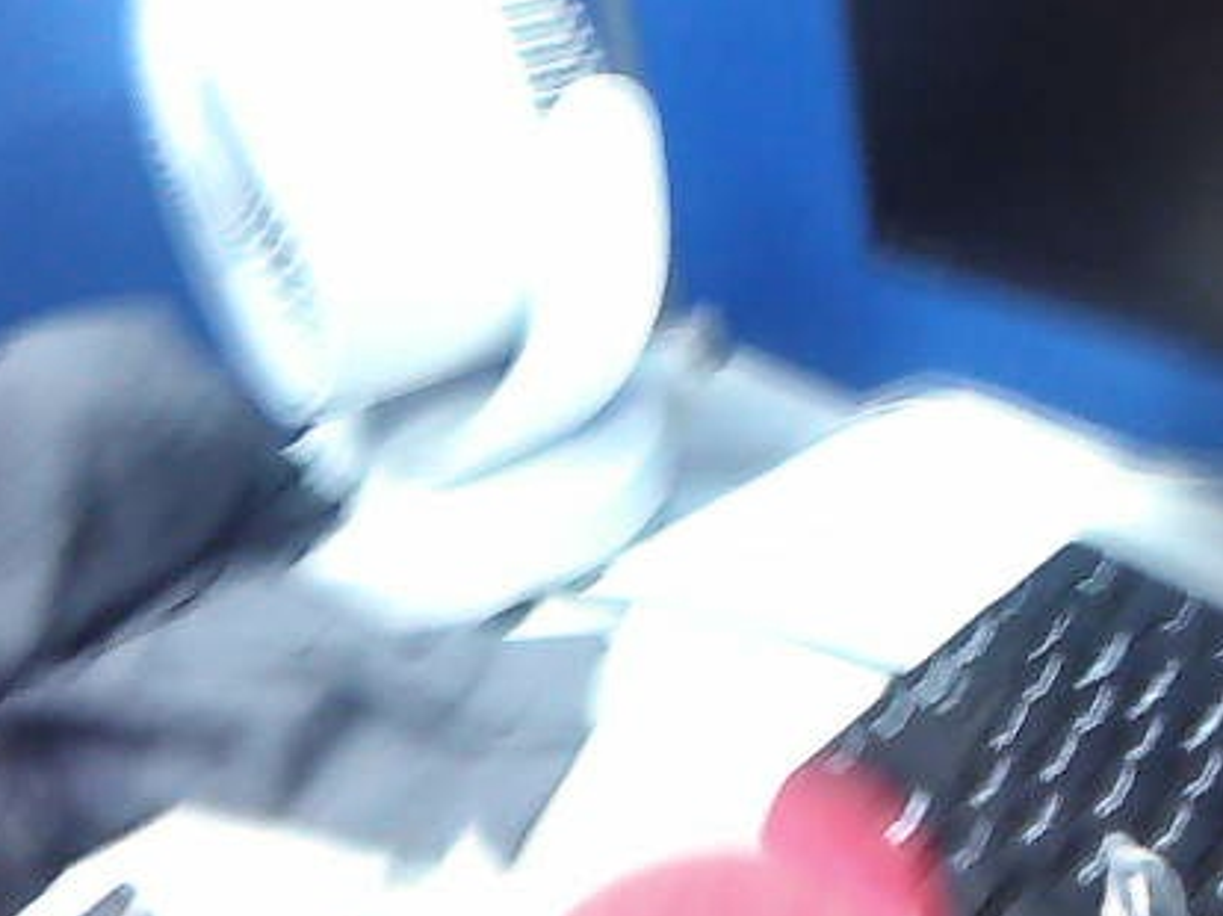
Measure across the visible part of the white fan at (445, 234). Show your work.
True size ≈ 20.8 cm
Edges: (219, 325), (661, 149)
Size in pixels = √((661 - 219)² + (325 - 149)²) = 476 px
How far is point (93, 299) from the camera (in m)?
0.640
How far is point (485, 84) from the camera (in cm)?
52.0
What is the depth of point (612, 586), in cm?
52.8
